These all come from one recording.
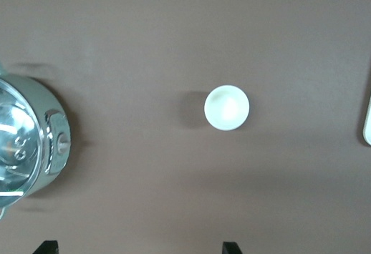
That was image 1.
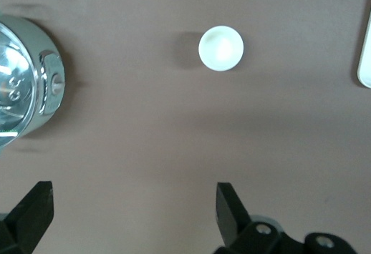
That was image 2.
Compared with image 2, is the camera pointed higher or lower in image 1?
Higher.

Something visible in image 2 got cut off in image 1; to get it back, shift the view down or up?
Down.

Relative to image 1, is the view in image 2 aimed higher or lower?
Lower.

